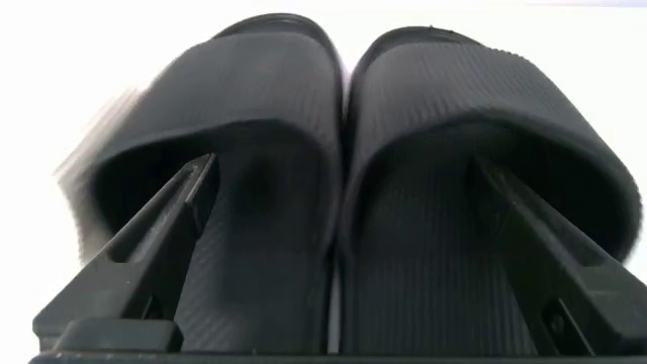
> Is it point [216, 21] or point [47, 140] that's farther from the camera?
Farther: point [47, 140]
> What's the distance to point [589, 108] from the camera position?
Around 20.0 centimeters.
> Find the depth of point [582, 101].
19.6 centimeters from the camera.
